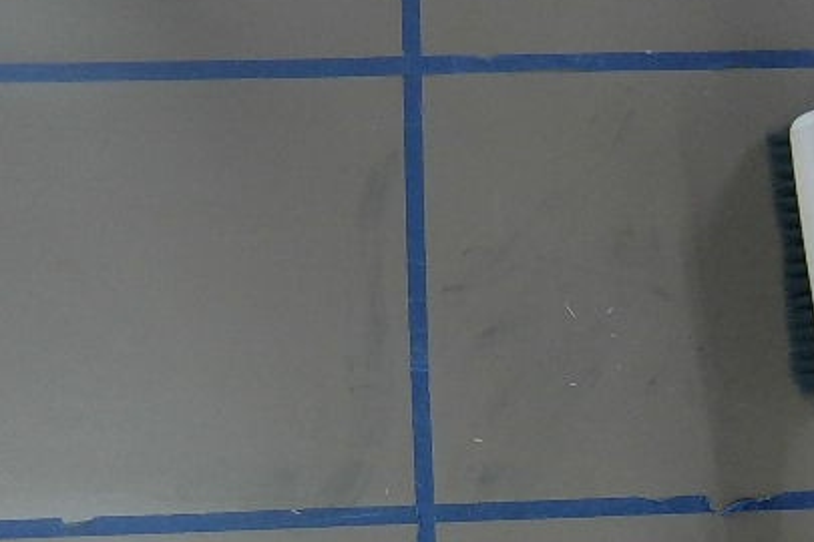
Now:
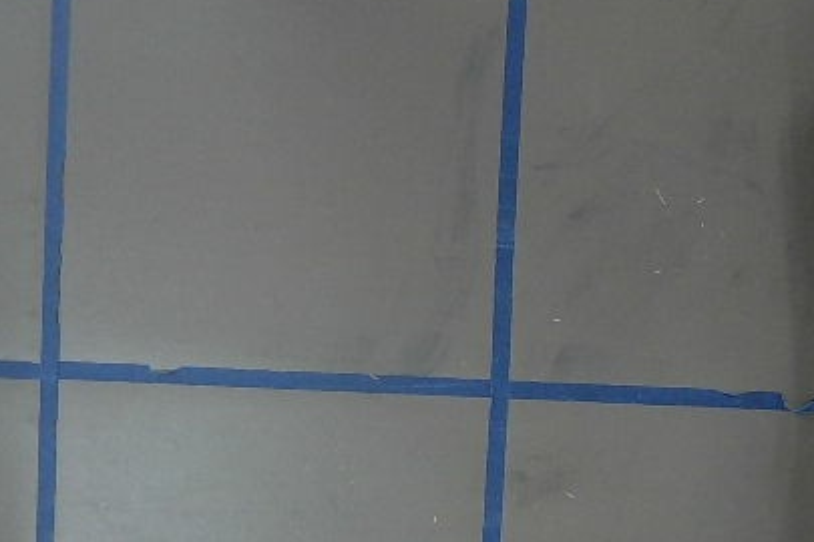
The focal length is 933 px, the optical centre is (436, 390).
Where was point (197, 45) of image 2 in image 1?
[92, 189]
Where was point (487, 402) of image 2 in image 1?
[414, 528]
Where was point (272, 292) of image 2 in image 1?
[185, 433]
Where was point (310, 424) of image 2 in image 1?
out of view
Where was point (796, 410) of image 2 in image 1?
[722, 511]
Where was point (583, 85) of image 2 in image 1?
[485, 205]
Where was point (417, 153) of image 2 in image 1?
[323, 283]
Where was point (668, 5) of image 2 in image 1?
[561, 122]
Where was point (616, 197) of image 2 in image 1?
[526, 314]
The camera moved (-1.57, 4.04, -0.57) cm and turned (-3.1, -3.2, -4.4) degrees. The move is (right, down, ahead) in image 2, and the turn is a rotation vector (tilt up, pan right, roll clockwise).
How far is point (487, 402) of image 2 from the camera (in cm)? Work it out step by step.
Same point in image 1: (414, 528)
Lens distortion: small
Without the rotation = (414, 528) rotated by (3.1, 3.2, 4.4) degrees = (458, 477)
Disparity in y = 477 - 402 = 75 px
Pixels from centre = 477 - 390 = 87 px
Depth = (focal length * move down - pixels from centre * move ahead) / disparity = (933 * 4.04 - 87 * (-0.57)) / 75 = (3769.32 - (-49.59)) / 75 = 3818.91 / 75 = 50.9 cm
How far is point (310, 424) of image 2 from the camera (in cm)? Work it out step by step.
Same point in image 1: out of view, so can't triangulate
Depth ~ 50.5 cm
